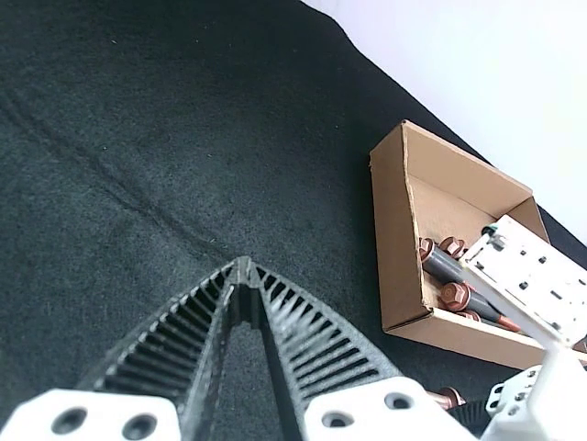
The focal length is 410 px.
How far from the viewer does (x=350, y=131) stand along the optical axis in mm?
431

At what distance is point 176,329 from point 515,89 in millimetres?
554

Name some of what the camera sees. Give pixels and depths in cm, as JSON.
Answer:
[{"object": "box", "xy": [404, 239], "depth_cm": 34.3}]

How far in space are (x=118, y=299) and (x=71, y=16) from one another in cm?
23.7

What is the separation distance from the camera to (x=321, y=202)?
34.8 centimetres

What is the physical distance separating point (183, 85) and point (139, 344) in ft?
0.938

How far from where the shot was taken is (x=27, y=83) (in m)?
0.265

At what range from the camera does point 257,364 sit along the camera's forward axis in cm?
25.4

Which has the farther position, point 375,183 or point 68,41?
point 375,183

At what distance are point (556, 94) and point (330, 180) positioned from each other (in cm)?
33.3

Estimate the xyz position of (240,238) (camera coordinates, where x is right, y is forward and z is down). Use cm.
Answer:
(-3.7, 28.3, 1.3)

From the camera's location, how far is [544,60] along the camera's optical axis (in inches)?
19.20

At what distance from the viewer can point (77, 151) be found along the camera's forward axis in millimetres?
255

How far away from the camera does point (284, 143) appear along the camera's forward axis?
0.364 meters

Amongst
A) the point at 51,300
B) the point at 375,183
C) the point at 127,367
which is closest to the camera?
the point at 127,367

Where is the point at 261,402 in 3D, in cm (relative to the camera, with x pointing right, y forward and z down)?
(-1.9, 24.2, 10.7)

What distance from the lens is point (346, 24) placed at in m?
0.561

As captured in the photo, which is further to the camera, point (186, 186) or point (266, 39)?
point (266, 39)
